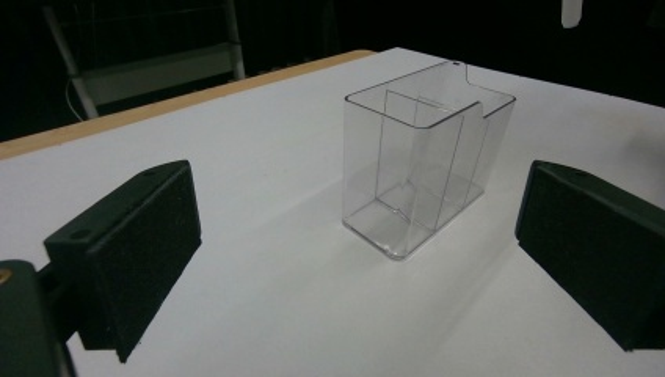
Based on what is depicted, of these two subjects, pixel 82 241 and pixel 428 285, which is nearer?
pixel 82 241

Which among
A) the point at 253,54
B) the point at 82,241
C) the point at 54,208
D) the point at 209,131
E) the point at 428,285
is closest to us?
the point at 82,241

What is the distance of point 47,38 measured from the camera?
52.89 inches

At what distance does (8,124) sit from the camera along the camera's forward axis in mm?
1417

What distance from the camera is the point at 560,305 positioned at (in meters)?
0.209

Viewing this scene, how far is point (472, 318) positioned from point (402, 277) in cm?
4.9

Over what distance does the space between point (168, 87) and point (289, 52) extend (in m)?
0.989

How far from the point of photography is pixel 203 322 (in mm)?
202

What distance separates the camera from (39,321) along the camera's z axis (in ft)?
0.155

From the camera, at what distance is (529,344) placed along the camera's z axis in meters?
0.188

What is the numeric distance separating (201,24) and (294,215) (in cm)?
185.2

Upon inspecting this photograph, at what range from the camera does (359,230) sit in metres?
0.260

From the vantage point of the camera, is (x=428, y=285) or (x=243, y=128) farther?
(x=243, y=128)

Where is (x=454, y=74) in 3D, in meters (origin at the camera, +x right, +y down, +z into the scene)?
(0.099, -0.093, 0.278)

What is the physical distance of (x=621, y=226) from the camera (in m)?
0.062

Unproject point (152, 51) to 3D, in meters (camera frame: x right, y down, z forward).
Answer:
(-0.892, -0.683, 1.677)

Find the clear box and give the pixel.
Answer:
[424, 165]

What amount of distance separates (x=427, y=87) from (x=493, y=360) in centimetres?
19.4
